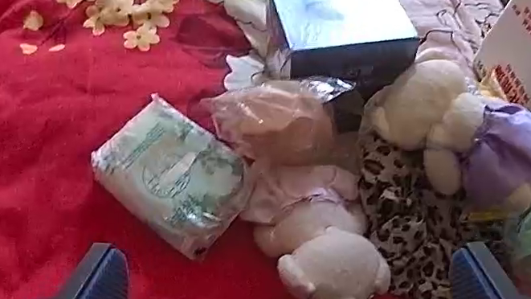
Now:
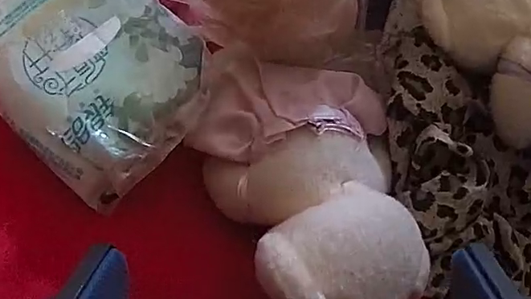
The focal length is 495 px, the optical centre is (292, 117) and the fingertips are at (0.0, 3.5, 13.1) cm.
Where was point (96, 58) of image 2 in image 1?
[185, 175]
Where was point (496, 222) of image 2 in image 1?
[441, 244]
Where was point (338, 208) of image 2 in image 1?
[320, 240]
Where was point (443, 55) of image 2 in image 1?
[391, 145]
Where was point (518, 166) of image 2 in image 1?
[456, 207]
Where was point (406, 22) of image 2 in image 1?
[368, 127]
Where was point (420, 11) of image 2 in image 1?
[372, 120]
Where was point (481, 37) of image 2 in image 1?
[411, 129]
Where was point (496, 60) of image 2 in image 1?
[423, 142]
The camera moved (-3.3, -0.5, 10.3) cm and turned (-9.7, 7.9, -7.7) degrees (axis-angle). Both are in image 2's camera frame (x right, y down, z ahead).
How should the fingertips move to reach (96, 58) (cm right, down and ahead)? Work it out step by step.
Match in image 1: (185, 175)
Lens distortion: too large to triangulate
Estimated depth ≈ 12.5 cm
Right of the camera ≈ -5.3 cm
Down from the camera ≈ -1.6 cm
From the fingertips = (right, down, depth) − fingertips = (-5.3, -1.6, 12.5) − (0.0, 3.5, 13.1) = (-5.3, -5.1, -0.6) cm
Between the fingers? no
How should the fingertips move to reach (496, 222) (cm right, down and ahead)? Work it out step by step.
Match in image 1: (441, 244)
Lens distortion: large, but it mostly cancels out here
With the camera's turn undone = (441, 244) rotated by (9.7, -7.9, 7.7) degrees = (354, 169)
Disparity in x = 354 − 496 = -142 px
Pixels from centre = 354 − 292 = 62 px
Depth = (focal length × move right − pixels from centre × move ahead) / disparity = (495 × (-3.3) − 62 × 10.3) / (-142) = (-1633.5 − 638.6) / (-142) = -2272.1 / (-142) = 16.0 cm
Right of the camera ≈ 7.1 cm
Down from the camera ≈ 3.7 cm
From the fingertips = (right, down, depth) − fingertips = (7.1, 3.7, 16.0) − (0.0, 3.5, 13.1) = (7.1, 0.2, 2.9) cm
Between the fingers? no
